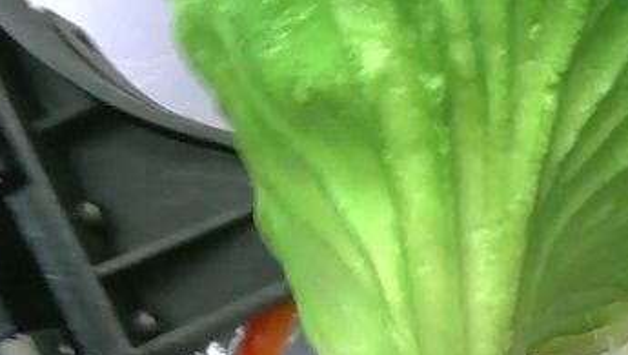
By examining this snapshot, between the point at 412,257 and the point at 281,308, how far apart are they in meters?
0.119

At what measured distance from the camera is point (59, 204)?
196 millimetres

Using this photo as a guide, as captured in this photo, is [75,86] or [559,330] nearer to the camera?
[559,330]

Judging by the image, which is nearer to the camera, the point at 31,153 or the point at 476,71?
the point at 476,71

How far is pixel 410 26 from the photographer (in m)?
0.083

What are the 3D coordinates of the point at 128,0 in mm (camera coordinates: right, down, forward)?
(-145, -141, 711)

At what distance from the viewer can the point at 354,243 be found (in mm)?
93

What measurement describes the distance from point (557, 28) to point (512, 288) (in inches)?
1.14

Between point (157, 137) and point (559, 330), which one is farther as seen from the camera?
point (157, 137)

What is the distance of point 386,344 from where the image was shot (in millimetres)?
95

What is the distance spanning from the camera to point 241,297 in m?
0.200

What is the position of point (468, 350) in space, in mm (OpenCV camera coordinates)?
(18, 21, 92)

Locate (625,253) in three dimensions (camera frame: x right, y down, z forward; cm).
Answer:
(4.0, 1.0, 9.7)

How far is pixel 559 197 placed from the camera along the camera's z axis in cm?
8.9

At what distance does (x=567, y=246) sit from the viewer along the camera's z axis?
9.2cm

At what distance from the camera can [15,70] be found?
210mm

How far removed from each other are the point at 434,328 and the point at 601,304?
0.028m

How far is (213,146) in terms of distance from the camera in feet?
0.672

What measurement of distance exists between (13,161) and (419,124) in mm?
140
